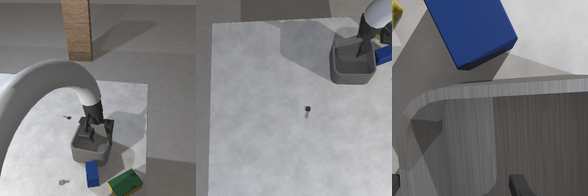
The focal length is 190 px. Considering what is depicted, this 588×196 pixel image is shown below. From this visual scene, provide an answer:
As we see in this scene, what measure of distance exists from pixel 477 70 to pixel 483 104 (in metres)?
0.032

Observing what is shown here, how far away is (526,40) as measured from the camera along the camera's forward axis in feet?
0.569

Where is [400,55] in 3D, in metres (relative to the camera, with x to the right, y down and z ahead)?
(-0.087, -0.041, 0.179)

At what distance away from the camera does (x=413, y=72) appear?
18.1cm

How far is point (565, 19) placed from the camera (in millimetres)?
170

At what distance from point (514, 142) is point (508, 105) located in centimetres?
3.5

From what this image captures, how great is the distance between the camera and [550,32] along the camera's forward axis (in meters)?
0.172

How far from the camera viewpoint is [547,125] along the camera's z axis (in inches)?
7.04

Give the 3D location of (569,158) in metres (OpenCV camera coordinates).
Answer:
(0.070, 0.054, 0.182)

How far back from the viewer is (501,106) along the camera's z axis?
178mm

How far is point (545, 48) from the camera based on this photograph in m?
0.174

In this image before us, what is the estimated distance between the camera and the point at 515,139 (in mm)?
182

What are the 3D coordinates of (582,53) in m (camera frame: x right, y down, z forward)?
(0.078, -0.038, 0.173)

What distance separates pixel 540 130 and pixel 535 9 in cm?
10.5

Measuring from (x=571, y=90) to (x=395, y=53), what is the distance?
0.159 metres

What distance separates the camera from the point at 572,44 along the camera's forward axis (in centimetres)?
17.3
